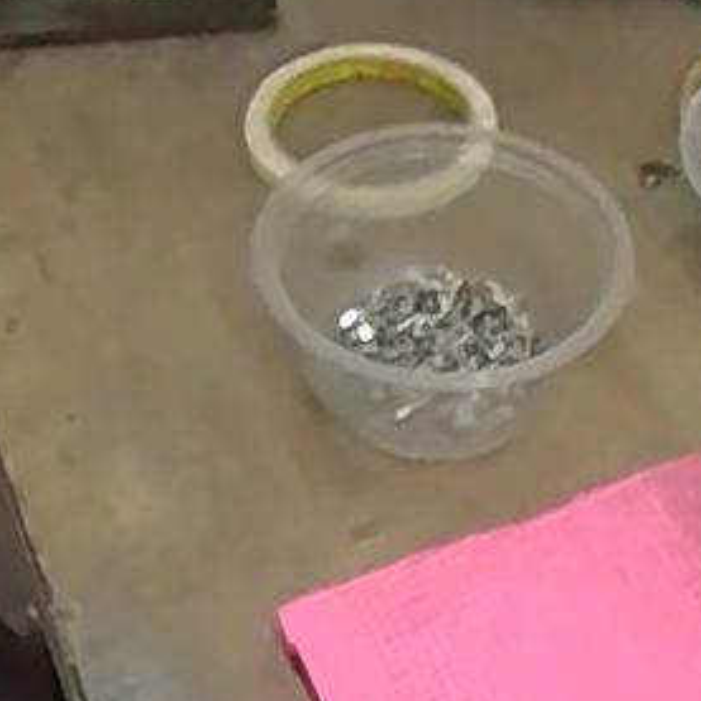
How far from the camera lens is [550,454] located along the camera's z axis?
1.585ft

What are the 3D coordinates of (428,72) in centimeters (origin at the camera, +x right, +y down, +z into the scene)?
(3.1, -11.1, 59.3)

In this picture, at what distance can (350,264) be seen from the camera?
54.2cm

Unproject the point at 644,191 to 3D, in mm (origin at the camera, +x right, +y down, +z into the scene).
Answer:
(113, -61, 572)

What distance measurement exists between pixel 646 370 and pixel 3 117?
27.7cm

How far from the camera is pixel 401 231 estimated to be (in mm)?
552

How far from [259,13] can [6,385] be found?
0.212 metres

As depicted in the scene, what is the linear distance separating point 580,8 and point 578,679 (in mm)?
325

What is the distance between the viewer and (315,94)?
0.605m

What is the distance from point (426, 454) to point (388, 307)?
0.192 ft

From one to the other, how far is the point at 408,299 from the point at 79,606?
0.152 metres

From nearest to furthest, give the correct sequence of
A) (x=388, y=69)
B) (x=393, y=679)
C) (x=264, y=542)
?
(x=393, y=679), (x=264, y=542), (x=388, y=69)

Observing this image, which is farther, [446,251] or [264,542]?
[446,251]

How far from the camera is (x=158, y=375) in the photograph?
508 mm

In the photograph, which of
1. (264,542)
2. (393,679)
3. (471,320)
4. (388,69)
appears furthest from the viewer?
(388,69)

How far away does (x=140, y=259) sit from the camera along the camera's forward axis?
54.9 centimetres

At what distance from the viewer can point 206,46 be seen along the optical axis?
0.628 m

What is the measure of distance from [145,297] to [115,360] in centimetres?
3.4

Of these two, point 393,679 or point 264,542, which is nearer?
point 393,679

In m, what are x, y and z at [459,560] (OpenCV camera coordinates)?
(0.032, 0.062, 0.450)

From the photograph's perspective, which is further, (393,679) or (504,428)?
(504,428)

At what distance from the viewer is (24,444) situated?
0.487 m

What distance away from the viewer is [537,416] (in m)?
0.495
